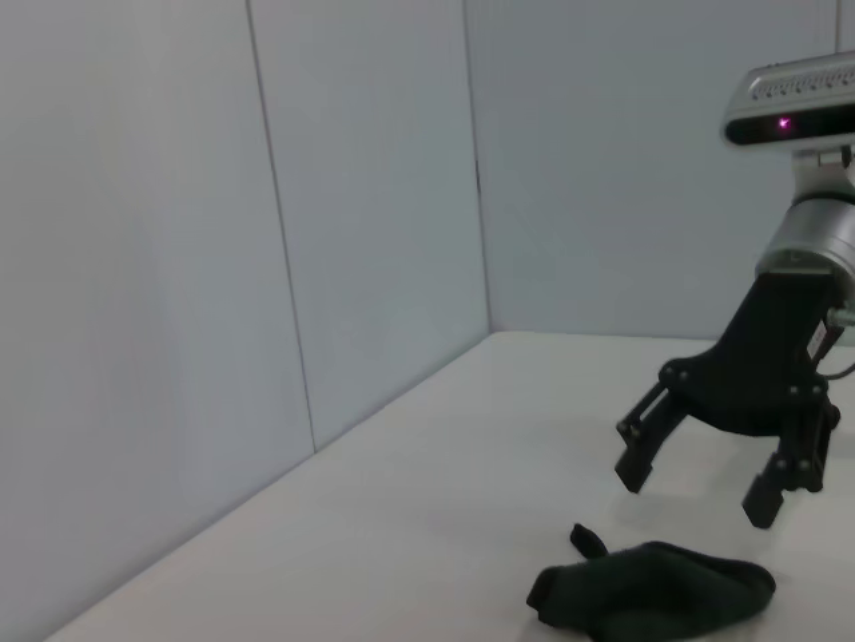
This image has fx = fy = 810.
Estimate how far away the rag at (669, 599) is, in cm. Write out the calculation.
Physical span ≈ 12.2 cm
Endpoints: (540, 573), (753, 617)
Span in pixels = √((753 - 540)² + (617 - 573)²) = 217 px
Distance = focal length · physical span / span in pixels = 810 · 12.2 / 217 = 45.5 cm
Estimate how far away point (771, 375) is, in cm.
41.7
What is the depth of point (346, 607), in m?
0.51
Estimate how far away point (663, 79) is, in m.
0.86
